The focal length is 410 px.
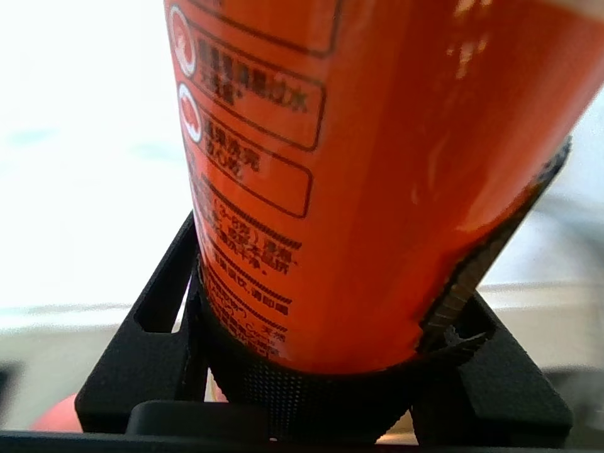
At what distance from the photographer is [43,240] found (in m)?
0.458

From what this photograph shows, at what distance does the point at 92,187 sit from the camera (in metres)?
0.413

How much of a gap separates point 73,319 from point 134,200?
26.6 cm

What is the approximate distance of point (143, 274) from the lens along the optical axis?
52.3cm

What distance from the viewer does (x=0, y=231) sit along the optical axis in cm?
43.9

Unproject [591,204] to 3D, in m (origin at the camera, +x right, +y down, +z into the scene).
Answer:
(0.335, -0.025, 0.509)

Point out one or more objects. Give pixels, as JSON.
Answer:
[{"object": "orange printed bottle", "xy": [362, 158]}]

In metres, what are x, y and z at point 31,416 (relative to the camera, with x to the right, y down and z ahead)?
(-0.341, 0.241, 0.483)

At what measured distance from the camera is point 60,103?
0.339 meters

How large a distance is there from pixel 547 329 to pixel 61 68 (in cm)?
69.1

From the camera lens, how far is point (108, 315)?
0.577m

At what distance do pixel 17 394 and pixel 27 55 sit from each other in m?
0.441

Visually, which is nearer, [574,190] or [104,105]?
[104,105]

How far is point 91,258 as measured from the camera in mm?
490

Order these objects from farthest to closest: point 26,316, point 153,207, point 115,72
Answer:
point 26,316
point 153,207
point 115,72

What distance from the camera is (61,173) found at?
0.393 m

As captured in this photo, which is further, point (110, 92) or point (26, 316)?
point (26, 316)

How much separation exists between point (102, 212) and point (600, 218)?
0.587 metres
